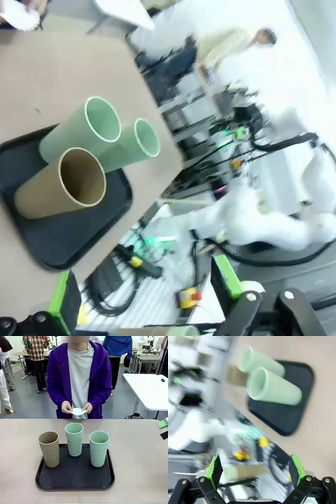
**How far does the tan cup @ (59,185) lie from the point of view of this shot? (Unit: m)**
approximately 0.307 meters

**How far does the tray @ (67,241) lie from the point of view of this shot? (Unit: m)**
approximately 0.451 meters

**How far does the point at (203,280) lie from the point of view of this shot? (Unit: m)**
approximately 1.101 meters

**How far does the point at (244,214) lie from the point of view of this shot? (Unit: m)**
approximately 0.773 meters

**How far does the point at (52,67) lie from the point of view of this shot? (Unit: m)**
approximately 0.550 meters

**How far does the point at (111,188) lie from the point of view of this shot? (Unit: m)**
approximately 0.615 meters

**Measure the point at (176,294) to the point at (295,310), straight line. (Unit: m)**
approximately 1.027 meters

